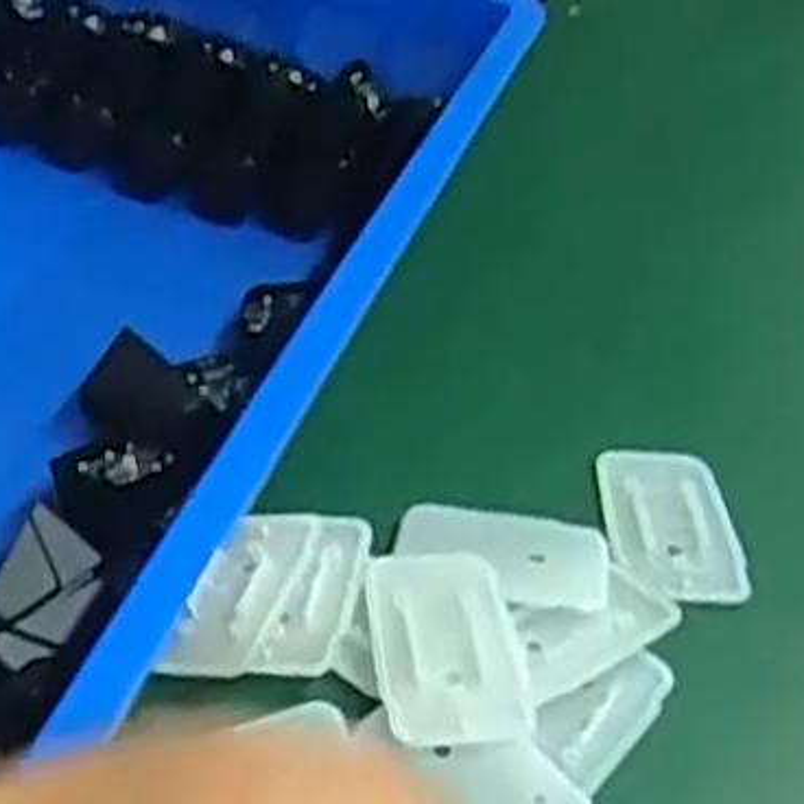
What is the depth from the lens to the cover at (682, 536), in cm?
47.8
